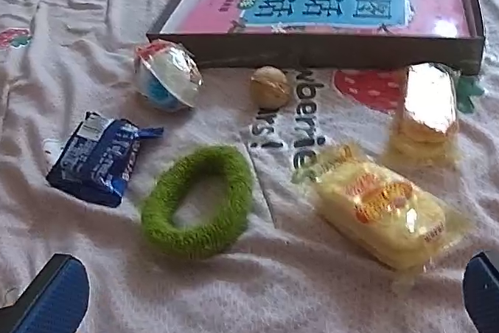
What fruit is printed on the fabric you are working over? Strawberries
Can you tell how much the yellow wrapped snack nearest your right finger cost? No, the photo doesn't show its price.
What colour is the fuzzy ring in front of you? Green
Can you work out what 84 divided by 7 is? 12
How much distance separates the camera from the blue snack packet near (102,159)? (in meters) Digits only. 0.301
